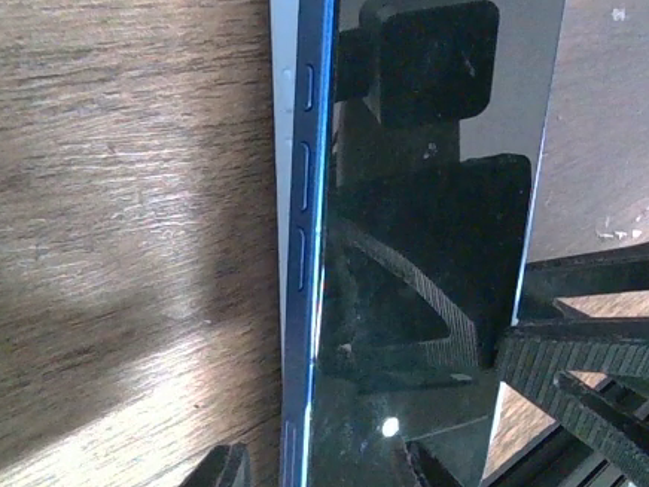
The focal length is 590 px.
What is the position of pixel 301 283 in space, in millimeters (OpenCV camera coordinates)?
(-4, 7, 105)

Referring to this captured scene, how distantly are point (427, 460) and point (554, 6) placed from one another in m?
0.102

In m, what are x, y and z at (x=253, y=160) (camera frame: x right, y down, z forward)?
(-0.013, -0.016, 0.110)

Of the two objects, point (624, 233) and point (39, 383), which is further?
point (624, 233)

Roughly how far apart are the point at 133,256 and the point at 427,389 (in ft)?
0.243

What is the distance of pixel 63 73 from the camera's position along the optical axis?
8.4 centimetres

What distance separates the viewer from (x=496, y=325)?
0.484 ft

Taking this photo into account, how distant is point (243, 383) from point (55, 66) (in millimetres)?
71

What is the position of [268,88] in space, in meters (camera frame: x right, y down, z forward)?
(-0.010, -0.028, 0.107)

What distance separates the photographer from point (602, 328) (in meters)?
0.136

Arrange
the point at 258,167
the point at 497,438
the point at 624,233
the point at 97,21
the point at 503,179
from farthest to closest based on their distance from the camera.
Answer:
1. the point at 624,233
2. the point at 497,438
3. the point at 503,179
4. the point at 258,167
5. the point at 97,21

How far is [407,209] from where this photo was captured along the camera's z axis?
115 millimetres

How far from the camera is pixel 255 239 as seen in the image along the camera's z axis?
0.115m

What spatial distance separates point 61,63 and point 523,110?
0.095 meters

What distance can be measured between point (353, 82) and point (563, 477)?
239mm

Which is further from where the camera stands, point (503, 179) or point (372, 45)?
point (503, 179)

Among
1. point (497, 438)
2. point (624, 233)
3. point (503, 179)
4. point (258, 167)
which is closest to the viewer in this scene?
point (258, 167)

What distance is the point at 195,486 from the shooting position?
0.246ft

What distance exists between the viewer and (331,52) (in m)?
0.094

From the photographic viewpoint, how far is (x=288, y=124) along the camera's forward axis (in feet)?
0.329

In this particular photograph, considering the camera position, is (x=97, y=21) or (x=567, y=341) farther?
(x=567, y=341)

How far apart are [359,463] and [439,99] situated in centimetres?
7.7

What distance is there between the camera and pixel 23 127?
3.25 inches
